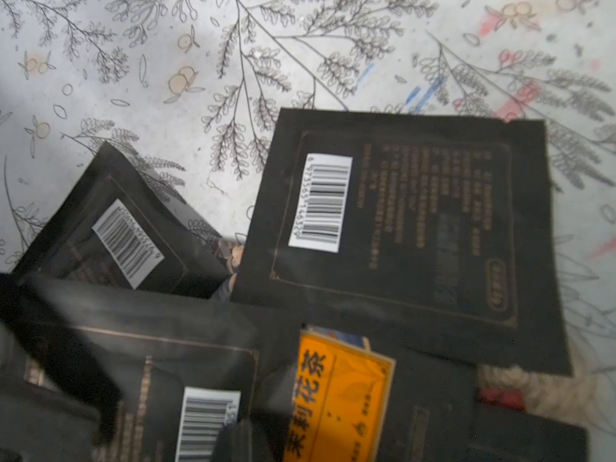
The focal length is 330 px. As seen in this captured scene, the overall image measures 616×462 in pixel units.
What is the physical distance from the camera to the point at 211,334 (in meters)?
0.09

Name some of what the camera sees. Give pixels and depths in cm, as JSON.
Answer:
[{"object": "orange-labelled sachet", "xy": [335, 418], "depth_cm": 9.1}, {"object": "flat black sachet", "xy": [401, 234], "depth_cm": 11.4}]

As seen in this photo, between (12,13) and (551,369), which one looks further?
(12,13)

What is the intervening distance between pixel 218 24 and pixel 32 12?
116mm

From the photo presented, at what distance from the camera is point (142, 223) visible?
12.3cm

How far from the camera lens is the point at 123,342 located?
0.09 metres

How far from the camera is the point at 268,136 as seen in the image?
0.450 feet

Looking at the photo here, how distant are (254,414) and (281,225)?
0.187 feet

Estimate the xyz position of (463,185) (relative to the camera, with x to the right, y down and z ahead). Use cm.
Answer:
(4.8, -1.3, 12.1)

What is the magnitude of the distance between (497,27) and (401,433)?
13.5cm

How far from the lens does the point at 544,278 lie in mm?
109

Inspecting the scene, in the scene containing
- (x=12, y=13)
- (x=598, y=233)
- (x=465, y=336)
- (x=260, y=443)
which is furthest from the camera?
(x=12, y=13)

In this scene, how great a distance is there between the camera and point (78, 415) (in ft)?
0.23

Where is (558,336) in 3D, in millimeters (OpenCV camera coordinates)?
(64, 26, 102)

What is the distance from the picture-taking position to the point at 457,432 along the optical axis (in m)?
0.09

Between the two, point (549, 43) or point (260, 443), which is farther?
point (549, 43)

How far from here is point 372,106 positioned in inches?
5.41

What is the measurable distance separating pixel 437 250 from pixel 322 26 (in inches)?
3.86
